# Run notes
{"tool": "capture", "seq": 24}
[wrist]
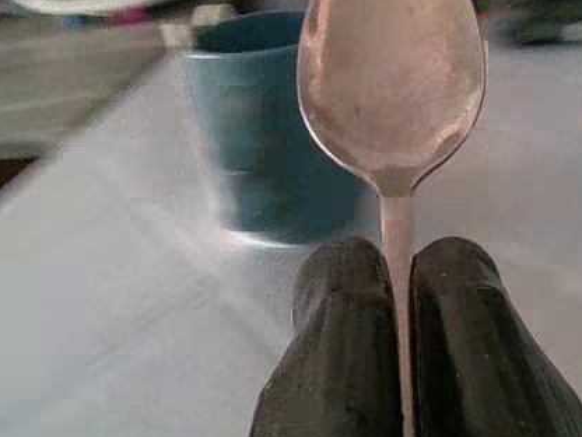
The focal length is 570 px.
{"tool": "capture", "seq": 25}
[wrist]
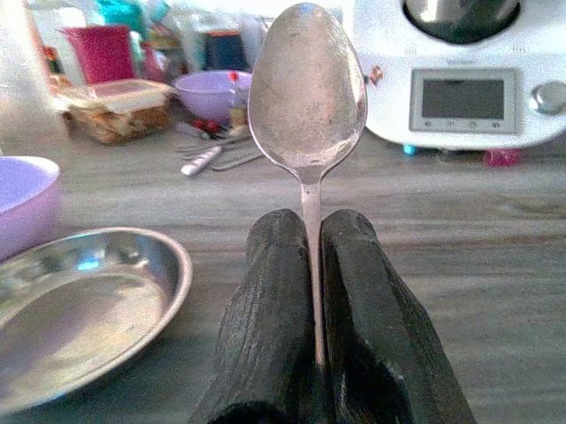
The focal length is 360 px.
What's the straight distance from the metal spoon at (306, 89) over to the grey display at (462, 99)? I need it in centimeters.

37.1 cm

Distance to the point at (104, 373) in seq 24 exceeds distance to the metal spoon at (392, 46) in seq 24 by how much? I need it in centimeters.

9.0 cm

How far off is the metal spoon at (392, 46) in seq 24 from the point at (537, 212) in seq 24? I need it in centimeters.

17.6 cm

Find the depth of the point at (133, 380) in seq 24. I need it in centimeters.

20.8 cm

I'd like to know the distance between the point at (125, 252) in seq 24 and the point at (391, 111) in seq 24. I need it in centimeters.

20.0 cm

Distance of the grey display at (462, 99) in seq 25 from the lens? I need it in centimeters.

42.0 cm

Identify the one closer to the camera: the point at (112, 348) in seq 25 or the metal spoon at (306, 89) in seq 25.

The metal spoon at (306, 89) in seq 25

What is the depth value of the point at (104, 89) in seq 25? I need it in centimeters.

54.9 cm

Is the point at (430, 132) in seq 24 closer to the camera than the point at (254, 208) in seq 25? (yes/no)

Yes

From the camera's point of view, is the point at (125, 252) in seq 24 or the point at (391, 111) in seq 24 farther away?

The point at (125, 252) in seq 24

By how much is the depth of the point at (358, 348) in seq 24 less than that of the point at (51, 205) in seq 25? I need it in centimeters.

19.1 cm

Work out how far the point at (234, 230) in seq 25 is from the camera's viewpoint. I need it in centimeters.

30.6 cm

